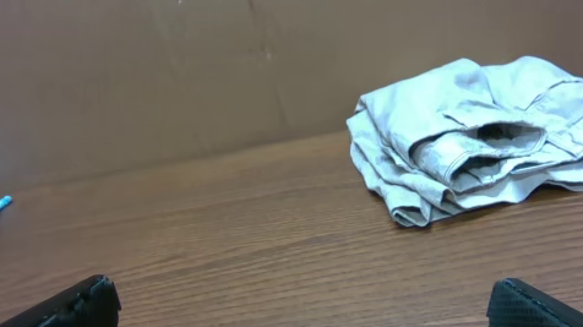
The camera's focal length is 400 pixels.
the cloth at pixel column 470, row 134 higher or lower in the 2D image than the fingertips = Higher.
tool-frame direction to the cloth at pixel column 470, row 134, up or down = Down.
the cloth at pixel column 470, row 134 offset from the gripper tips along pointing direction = 31.4 centimetres.
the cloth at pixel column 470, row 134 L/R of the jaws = Right.
